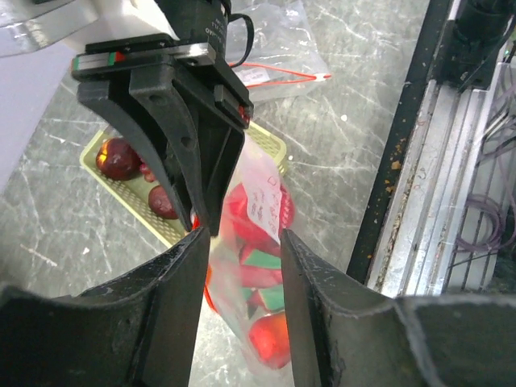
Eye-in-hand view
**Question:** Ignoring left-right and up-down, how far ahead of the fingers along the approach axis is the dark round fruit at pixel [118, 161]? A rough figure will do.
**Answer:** 28 cm

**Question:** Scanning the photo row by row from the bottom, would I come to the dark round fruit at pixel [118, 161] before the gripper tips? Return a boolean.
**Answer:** false

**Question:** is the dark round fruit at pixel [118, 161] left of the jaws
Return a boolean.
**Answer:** true

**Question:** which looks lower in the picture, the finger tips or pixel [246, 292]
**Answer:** pixel [246, 292]

